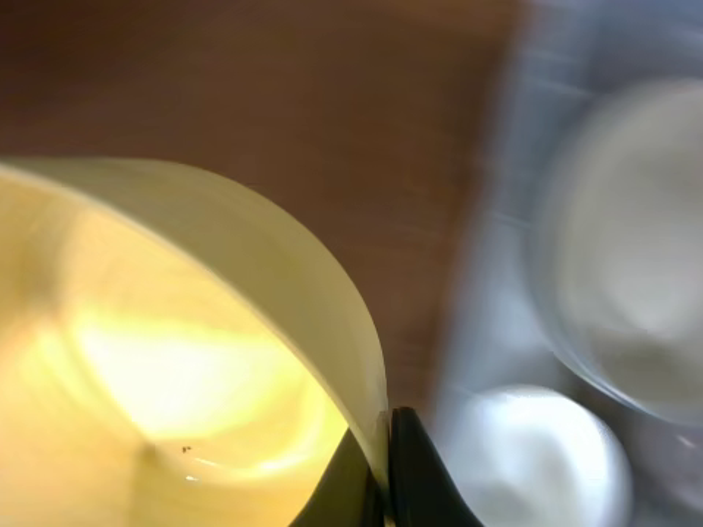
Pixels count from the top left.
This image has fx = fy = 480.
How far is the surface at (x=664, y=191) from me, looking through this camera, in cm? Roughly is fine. 34
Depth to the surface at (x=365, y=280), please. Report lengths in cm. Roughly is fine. 34
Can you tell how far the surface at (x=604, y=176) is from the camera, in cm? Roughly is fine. 35
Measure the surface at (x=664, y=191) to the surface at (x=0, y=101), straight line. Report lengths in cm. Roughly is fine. 48
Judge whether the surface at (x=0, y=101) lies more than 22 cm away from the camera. Yes.
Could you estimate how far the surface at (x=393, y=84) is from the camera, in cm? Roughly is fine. 35
